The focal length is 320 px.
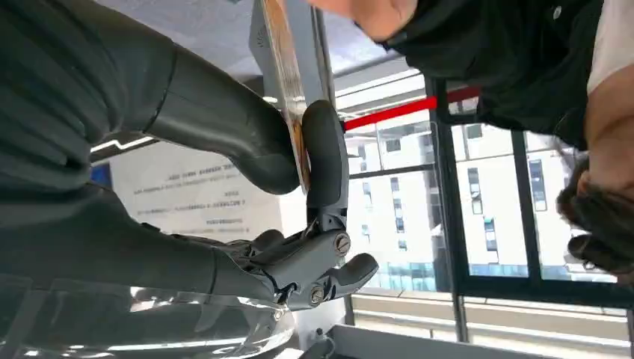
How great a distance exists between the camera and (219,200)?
3.678 meters

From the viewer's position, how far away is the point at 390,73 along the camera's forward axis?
3407 mm

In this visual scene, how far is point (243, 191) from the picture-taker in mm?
3483
